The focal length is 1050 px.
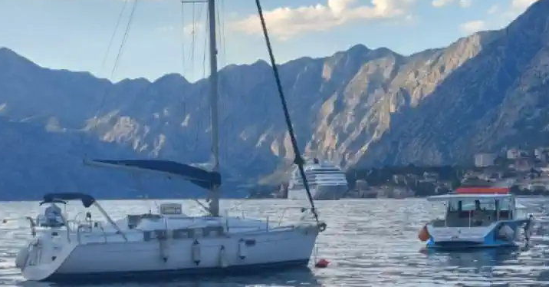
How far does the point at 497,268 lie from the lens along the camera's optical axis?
186 feet

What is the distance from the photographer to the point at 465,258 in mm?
64721

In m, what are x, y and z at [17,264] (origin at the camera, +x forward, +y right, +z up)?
(53.25, -12.72, -5.98)

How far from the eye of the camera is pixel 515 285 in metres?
47.3

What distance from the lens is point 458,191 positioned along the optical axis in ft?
253

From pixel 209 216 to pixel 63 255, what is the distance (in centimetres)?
774

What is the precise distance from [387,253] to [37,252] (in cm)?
2549

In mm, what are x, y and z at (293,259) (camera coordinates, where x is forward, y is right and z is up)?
(56487, 1011, -6218)

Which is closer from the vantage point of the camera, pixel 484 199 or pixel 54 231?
pixel 54 231

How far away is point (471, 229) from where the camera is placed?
70871mm

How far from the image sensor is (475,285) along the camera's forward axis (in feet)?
156

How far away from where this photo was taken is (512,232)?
2870 inches

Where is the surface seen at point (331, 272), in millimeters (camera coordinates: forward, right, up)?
(55323, 3003, -6790)

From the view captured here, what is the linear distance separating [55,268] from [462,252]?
96.9 ft

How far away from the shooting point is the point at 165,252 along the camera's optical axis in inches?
2038

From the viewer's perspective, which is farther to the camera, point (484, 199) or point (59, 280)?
point (484, 199)

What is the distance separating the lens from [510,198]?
7438 cm

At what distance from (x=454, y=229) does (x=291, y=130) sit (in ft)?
47.7

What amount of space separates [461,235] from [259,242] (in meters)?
21.0

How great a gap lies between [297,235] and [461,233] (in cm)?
1811
